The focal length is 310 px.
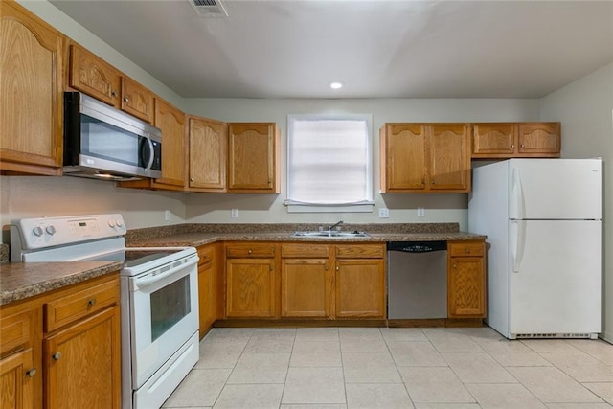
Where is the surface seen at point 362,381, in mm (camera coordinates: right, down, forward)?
(382, 1207, 2123)

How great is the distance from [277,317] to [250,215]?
3.98ft

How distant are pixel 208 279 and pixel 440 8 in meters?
2.70

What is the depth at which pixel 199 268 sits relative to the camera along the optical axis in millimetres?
2650

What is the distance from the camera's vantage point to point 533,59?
2.66 metres

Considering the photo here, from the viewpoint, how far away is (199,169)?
3.12 metres

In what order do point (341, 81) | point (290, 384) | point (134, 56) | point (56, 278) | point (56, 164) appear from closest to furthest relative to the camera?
1. point (56, 278)
2. point (56, 164)
3. point (290, 384)
4. point (134, 56)
5. point (341, 81)

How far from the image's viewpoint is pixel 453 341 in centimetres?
276

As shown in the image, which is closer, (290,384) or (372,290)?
(290,384)

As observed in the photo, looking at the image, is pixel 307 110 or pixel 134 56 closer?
pixel 134 56

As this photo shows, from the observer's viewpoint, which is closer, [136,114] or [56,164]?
[56,164]

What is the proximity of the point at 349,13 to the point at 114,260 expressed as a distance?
211 centimetres

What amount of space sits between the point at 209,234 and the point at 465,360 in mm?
2616

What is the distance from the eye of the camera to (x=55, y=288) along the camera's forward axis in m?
1.21

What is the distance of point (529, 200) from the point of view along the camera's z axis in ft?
9.00

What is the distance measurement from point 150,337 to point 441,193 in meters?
3.17

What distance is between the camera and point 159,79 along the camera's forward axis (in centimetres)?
310

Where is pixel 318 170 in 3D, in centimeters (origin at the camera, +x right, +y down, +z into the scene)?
(14, -40, 366)

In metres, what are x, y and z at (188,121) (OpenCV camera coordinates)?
(-1.16, -0.82, 3.06)

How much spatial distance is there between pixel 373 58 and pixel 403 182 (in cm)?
130

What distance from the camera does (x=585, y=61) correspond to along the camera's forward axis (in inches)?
106

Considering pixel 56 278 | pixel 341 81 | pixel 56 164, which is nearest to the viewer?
pixel 56 278

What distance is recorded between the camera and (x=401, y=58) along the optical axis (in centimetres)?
263
